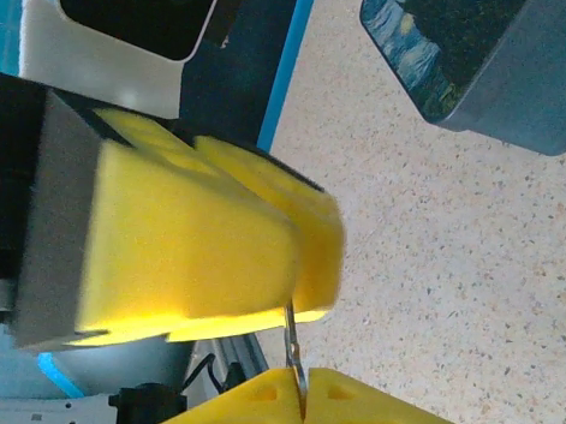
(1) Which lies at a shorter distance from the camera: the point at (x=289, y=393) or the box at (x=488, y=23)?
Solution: point at (x=289, y=393)
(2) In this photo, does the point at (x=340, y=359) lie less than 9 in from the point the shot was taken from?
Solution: No.
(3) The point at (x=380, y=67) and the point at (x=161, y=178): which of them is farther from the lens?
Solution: point at (x=380, y=67)
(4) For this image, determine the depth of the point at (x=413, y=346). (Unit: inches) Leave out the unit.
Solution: 11.6
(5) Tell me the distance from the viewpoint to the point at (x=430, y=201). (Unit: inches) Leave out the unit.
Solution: 12.1
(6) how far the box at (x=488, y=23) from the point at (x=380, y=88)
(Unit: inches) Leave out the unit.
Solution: 8.6
